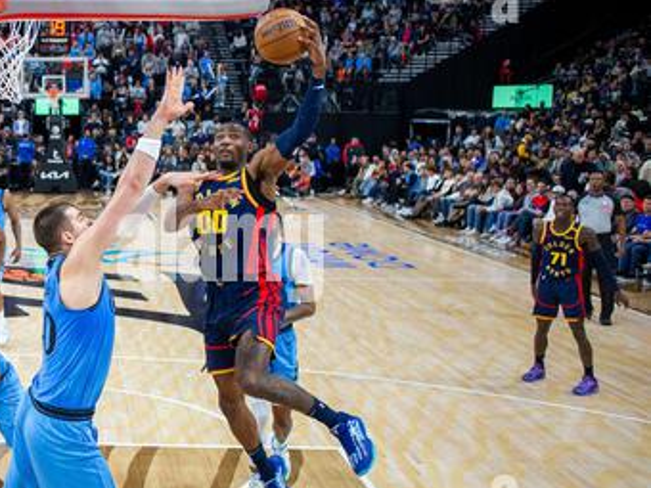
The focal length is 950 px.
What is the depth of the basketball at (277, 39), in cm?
475.4
